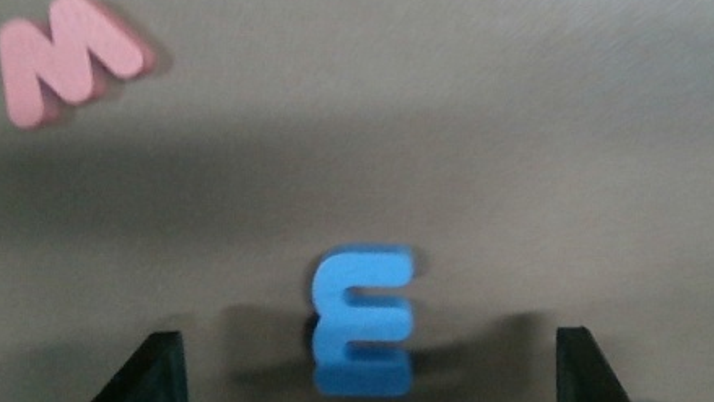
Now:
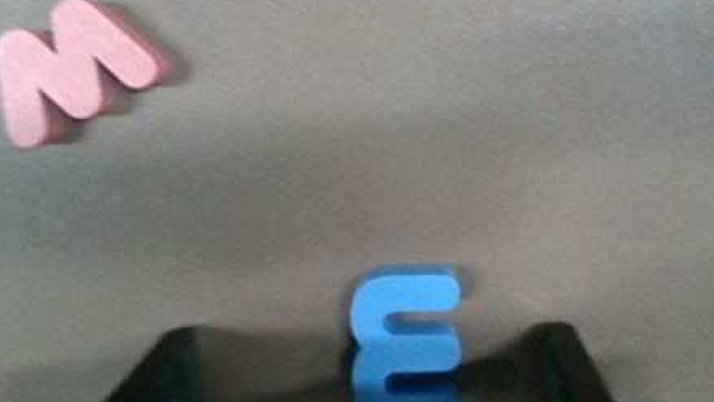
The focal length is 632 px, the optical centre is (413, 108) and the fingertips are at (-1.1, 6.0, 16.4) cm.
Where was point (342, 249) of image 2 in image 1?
[308, 229]
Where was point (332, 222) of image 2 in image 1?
[299, 203]
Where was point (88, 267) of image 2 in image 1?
[78, 240]
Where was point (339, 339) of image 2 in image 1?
[303, 308]
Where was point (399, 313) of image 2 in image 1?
[356, 287]
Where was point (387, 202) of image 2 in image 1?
[349, 188]
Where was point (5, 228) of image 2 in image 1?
[4, 203]
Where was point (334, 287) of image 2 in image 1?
[301, 262]
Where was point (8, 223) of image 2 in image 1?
[7, 200]
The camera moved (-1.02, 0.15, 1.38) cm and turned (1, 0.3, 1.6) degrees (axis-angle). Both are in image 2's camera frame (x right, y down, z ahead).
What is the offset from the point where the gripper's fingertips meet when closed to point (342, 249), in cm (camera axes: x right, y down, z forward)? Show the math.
Match in image 1: (308, 229)
Lens distortion: small
Corrected for the turn = (308, 229) rotated by (-1, -0.3, -1.6) degrees = (308, 244)
Shift in x = 308 - 342 = -34 px
Pixels from centre = 308 - 413 = -105 px
Depth = (focal length × move right - pixels from centre × move ahead) / shift = (632 × (-1.02) - (-105) × 1.38) / (-34) = (-644.64 - (-144.9)) / (-34) = -499.74 / (-34) = 14.7 cm
Right of the camera = (x - centre x) × depth / focal length = (342 - 413) × 14.7 / 632 = -1.7 cm
Down from the camera = (y - centre y) × depth / focal length = (249 - 108) × 14.7 / 632 = 3.3 cm
Offset = (right, down, depth) - fingertips = (-1.7, 3.3, 14.7) - (-1.1, 6.0, 16.4) = (-0.6, -2.7, -1.7) cm
Between the fingers? no
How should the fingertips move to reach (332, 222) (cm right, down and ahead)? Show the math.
Match in image 1: (299, 203)
Lens distortion: small
Corrected for the turn = (299, 203) rotated by (-1, -0.3, -1.6) degrees = (298, 218)
Shift in x = 298 - 332 = -34 px
Pixels from centre = 298 - 413 = -115 px
Depth = (focal length × move right - pixels from centre × move ahead) / shift = (632 × (-1.02) - (-115) × 1.38) / (-34) = (-644.64 - (-158.7)) / (-34) = -485.94 / (-34) = 14.3 cm
Right of the camera = (x - centre x) × depth / focal length = (332 - 413) × 14.3 / 632 = -1.8 cm
Down from the camera = (y - centre y) × depth / focal length = (222 - 108) × 14.3 / 632 = 2.6 cm
Offset = (right, down, depth) - fingertips = (-1.8, 2.6, 14.3) - (-1.1, 6.0, 16.4) = (-0.7, -3.4, -2.1) cm
Between the fingers? no
